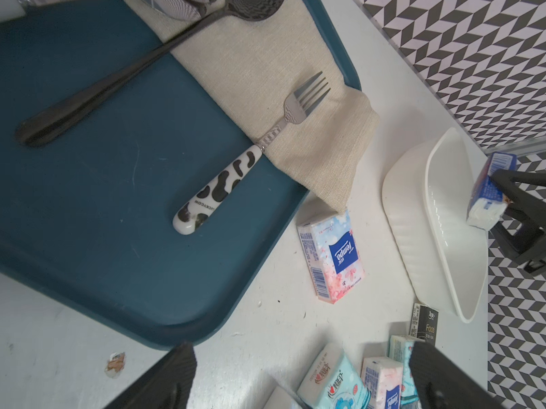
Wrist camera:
Operator: What two moves in the plane at right angles to the fingers would put the TCP in line with the cow-print fork at (228, 177), in cm?
Robot: Left 4.3 cm and up 3.5 cm.
Operator: Camera view: the blue tray at (51, 212) left or right of the gripper?
Robot: Left.
Operator: What translation, sideways and vertical only, points the jaws at the beige cloth at (264, 71), in cm?
Robot: Left 1.9 cm and up 10.3 cm.
Operator: For the blue tray at (51, 212), give the up-or-down offset from the gripper's boresight in the wrist image. (in cm)
Robot: Up 3.5 cm.
Operator: Does the TCP fall short of the beige cloth at (264, 71) after 12 cm along its heading? Write 1 for yes and 0 for no.
Robot: 1
Operator: In the approach direction, what's the distance between the fingertips and the blue tray at (51, 212), in cm?
Robot: 4.7 cm.
Operator: The cow-print fork at (228, 177): how far in front of the fingers, along the direction the hand points, in cm?
Robot: 9.9 cm.
